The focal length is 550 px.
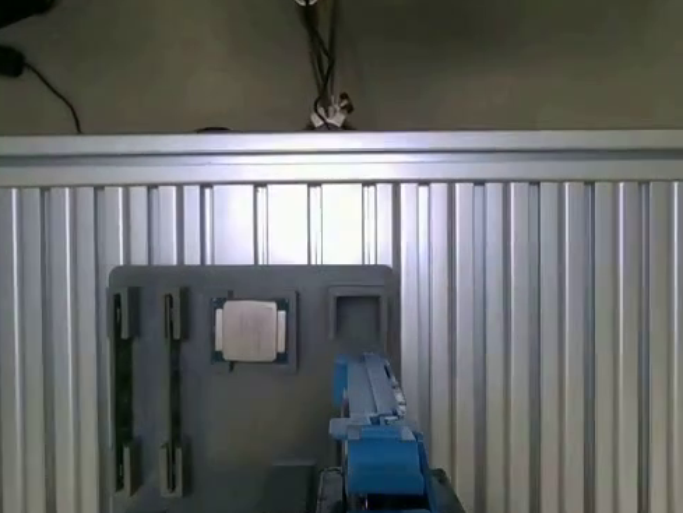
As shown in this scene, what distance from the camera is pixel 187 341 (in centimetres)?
39.2

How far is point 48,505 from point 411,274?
1.036 ft

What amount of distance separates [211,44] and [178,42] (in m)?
0.077

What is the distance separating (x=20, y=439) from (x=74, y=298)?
112 millimetres

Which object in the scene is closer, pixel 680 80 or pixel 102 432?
pixel 102 432

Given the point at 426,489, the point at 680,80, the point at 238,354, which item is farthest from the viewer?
the point at 680,80

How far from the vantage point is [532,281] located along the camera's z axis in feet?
1.310

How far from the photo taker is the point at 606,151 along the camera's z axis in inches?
15.83

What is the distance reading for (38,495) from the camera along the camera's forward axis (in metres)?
0.395

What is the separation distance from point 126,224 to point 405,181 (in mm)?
205

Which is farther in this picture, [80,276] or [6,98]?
[6,98]

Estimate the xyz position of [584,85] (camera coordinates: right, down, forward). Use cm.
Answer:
(54.3, -38.1, 123.3)

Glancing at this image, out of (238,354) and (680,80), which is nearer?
(238,354)

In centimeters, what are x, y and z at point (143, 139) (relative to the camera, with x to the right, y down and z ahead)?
(-14.4, -8.5, 40.0)

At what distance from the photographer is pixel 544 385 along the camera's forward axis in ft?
1.290

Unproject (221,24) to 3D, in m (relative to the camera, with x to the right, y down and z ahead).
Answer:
(-0.274, -0.529, 1.261)

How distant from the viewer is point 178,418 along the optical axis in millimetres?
386

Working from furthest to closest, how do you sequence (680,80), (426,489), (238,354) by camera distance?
(680,80), (238,354), (426,489)

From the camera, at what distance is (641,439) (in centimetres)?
39.2

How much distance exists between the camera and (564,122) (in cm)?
123.2

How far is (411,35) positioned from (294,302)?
102.0cm

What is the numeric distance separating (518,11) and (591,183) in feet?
3.270

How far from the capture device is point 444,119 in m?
1.231
